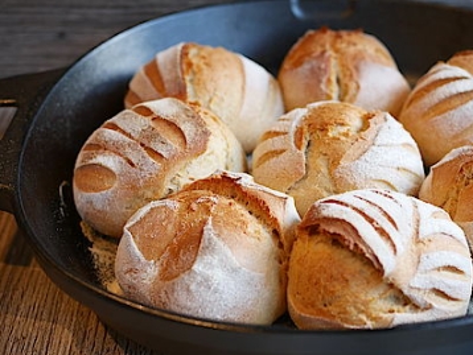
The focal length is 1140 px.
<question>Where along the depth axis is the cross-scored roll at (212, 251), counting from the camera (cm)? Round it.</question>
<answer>57</answer>
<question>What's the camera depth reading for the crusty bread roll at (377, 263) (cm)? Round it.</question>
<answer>55</answer>
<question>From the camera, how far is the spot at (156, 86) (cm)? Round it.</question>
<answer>73</answer>
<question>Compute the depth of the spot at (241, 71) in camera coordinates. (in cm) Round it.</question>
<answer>73</answer>
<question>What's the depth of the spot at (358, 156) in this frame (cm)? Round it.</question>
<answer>64</answer>
